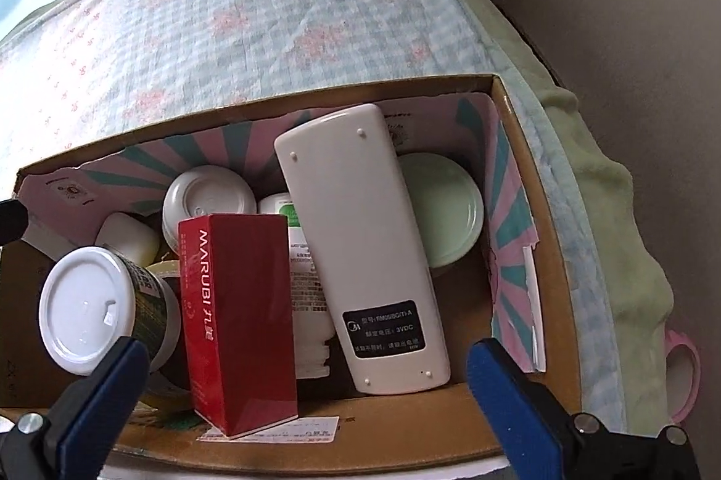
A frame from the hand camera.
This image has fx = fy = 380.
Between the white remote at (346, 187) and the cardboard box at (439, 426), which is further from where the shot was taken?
In this photo, of the cardboard box at (439, 426) and the white remote at (346, 187), the more distant one is the white remote.
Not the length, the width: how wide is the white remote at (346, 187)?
To fit around the white remote at (346, 187), the fingers should spread 5.4 cm.
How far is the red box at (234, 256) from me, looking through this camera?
From the lens, the red box at (234, 256) is about 16.5 cm away.
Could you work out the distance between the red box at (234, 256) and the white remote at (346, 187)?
distance from the red box at (234, 256) to the white remote at (346, 187) is roughly 6.2 cm
